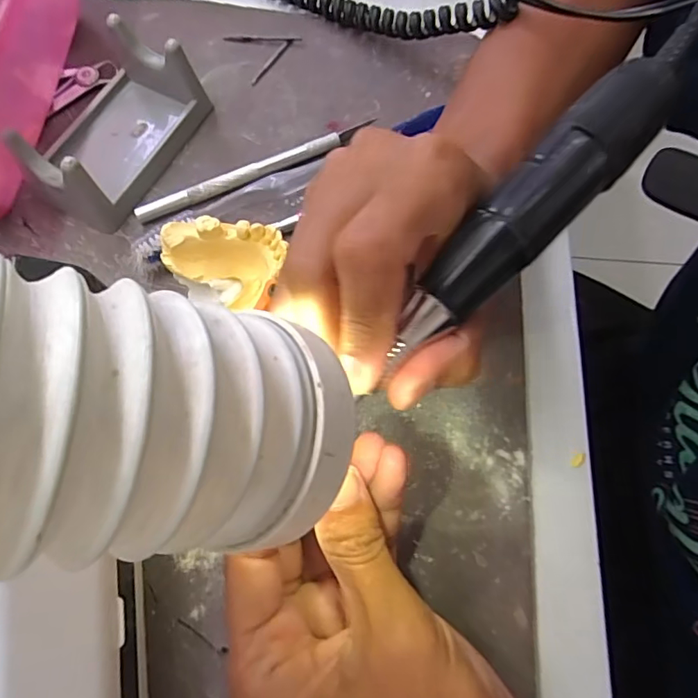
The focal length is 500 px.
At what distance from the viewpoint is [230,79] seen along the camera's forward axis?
11.69 inches

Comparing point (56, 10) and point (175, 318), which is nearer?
point (175, 318)

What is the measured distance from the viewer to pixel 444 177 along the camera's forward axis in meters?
0.151

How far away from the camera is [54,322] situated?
83 mm

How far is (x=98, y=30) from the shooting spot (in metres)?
0.309

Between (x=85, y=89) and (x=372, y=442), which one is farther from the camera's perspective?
(x=85, y=89)

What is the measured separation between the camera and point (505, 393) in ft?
0.774

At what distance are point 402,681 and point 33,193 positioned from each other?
0.282 meters

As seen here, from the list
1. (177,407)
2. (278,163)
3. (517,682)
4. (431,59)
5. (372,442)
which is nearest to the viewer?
(177,407)

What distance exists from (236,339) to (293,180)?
0.179 m

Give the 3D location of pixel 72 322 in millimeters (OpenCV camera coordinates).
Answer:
(-46, -4, 83)

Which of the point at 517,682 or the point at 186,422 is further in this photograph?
the point at 517,682

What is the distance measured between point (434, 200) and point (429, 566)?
0.147m

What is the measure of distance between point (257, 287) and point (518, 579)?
167 mm

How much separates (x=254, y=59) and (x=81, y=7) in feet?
0.376

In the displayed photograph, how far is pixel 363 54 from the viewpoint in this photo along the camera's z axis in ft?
1.004

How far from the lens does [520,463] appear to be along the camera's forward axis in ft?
0.734

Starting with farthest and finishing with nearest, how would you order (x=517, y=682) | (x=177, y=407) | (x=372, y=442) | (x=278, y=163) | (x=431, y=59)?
(x=431, y=59) > (x=278, y=163) > (x=517, y=682) > (x=372, y=442) > (x=177, y=407)

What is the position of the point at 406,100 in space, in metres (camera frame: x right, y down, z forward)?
(0.033, -0.144, 0.293)

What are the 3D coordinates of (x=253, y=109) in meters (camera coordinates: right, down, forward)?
(-0.055, -0.137, 0.289)

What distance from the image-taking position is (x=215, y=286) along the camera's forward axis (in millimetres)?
229

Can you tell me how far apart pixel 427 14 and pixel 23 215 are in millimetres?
242

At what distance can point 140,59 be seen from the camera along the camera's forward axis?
0.269 metres
